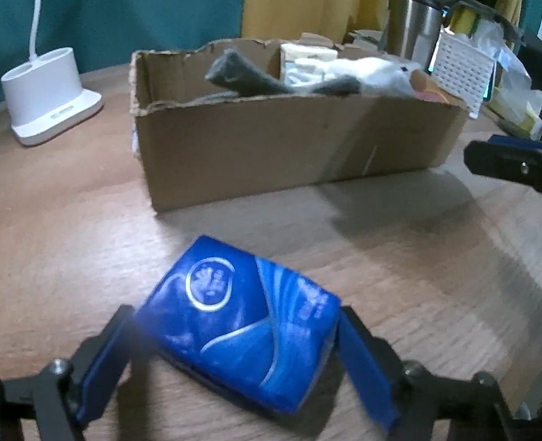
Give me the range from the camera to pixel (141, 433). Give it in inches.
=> About 3.1 in from the camera.
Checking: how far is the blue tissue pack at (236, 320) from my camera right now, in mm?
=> Maybe 101 mm.
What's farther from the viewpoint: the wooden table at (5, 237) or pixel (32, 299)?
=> The wooden table at (5, 237) is the farther one.
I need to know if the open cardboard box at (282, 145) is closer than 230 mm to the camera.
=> yes
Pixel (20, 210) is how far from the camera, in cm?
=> I'd say 14.4 cm.
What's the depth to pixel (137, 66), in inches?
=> The camera is 6.1 in from pixel (137, 66).
